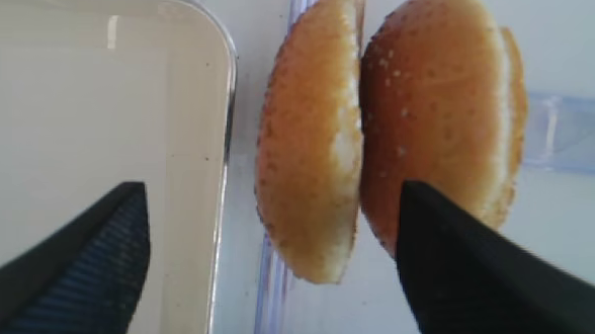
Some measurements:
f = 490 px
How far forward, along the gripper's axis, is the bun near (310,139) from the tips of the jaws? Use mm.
10 mm

